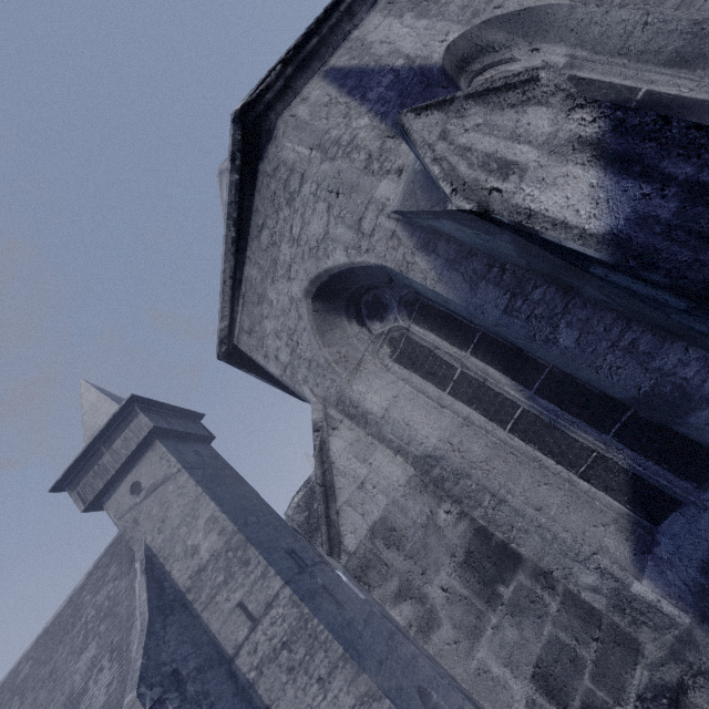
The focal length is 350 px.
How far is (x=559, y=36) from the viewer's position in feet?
10.3

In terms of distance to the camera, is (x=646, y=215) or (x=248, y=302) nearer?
(x=646, y=215)

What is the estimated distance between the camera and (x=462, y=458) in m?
3.26

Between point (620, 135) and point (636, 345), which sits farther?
point (636, 345)

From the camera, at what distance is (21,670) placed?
506 inches

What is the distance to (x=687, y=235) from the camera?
126 cm

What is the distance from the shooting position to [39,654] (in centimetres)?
1271

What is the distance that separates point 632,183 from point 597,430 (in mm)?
2251

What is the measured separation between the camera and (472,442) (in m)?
3.32

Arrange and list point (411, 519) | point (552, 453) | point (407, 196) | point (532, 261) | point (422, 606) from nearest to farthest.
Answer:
point (532, 261), point (407, 196), point (422, 606), point (552, 453), point (411, 519)

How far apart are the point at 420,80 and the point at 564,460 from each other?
3.63m

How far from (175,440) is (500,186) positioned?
1551 centimetres

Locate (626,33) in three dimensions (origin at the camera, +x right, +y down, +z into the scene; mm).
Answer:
(2219, -2617, 2893)

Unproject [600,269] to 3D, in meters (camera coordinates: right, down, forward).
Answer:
(1.09, -0.37, 1.56)

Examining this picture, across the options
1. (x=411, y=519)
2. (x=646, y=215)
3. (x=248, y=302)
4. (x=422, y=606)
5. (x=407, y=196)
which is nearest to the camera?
(x=646, y=215)

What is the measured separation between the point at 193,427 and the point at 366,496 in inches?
569

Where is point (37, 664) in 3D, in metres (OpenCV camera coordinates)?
(-11.12, 10.85, 12.42)

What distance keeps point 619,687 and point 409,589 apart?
1.63 meters

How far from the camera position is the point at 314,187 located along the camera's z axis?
3359mm

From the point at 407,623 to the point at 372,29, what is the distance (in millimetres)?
5563

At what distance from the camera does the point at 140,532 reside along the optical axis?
40.3 feet

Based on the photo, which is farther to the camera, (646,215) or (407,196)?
(407,196)

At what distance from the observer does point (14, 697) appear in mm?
12141
